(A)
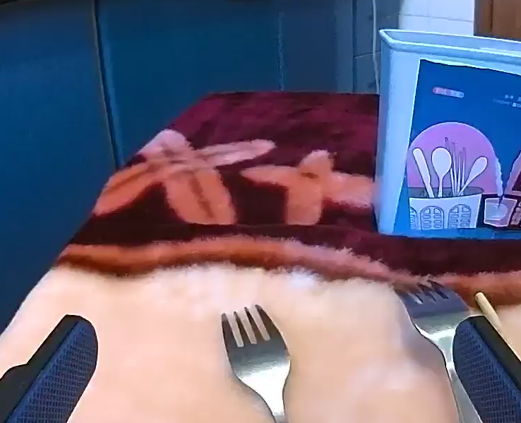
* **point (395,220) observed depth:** 25.0 centimetres
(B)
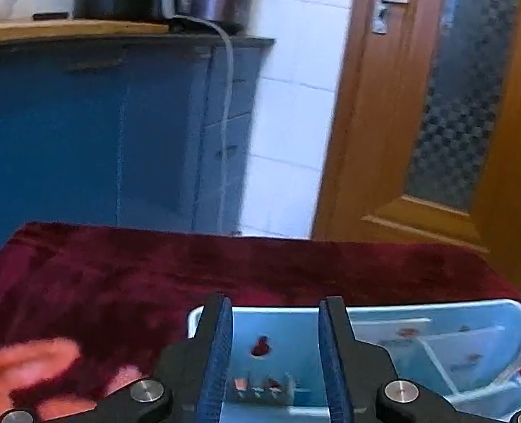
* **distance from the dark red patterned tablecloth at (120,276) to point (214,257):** 10.3 centimetres
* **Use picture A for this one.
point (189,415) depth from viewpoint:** 15.1 centimetres
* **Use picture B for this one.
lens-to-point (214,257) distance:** 44.6 centimetres
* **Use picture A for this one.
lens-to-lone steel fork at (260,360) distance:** 16.8 centimetres
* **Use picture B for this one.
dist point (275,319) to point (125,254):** 26.3 centimetres
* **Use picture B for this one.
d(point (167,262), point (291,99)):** 119.3 centimetres
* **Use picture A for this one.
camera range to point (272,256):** 23.6 centimetres
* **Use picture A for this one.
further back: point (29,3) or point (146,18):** point (146,18)
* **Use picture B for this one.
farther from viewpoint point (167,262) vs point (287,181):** point (287,181)
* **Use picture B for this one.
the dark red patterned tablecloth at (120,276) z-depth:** 38.6 centimetres
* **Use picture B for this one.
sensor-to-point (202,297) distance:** 38.0 centimetres
